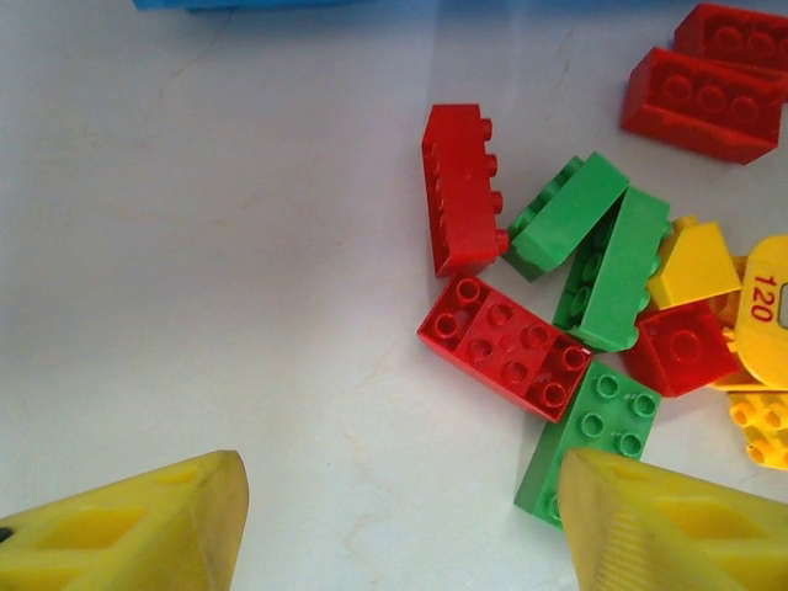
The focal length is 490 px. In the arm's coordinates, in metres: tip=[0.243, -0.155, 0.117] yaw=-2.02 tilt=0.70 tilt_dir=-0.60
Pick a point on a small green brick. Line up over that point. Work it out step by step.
Small green brick: at (611, 413)
Spot straight below the gripper: (369, 444)
Gap right in the picture ≈ 0.091 m
Gap up in the picture ≈ 0.011 m
Picture right, in the arm's axes = (cos(yaw), sin(yaw)) = (cos(-2.02), sin(-2.02)) = (-0.434, -0.901)
Picture up, in the arm's axes = (-sin(yaw), cos(yaw)) = (0.901, -0.434)
Move = gap right × picture right + gap up × picture up = 0.091 × (-0.434, -0.901) + 0.011 × (0.901, -0.434) = (-0.030, -0.087) m
Target = tip + move = (0.243, -0.155) + (-0.030, -0.087) = (0.213, -0.242) m
Length of the move = √((-0.030)² + (-0.087)²) = 0.092 m
Already lined up (within 0.02 m)? 0.092 ≥ 0.02, so no
